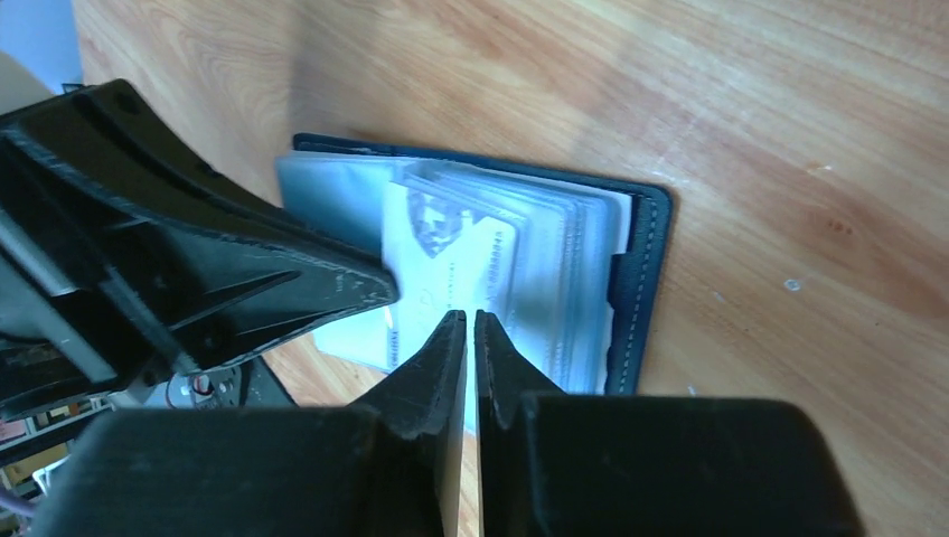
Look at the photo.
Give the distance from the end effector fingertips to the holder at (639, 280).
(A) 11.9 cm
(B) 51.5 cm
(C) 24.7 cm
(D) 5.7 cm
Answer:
(D)
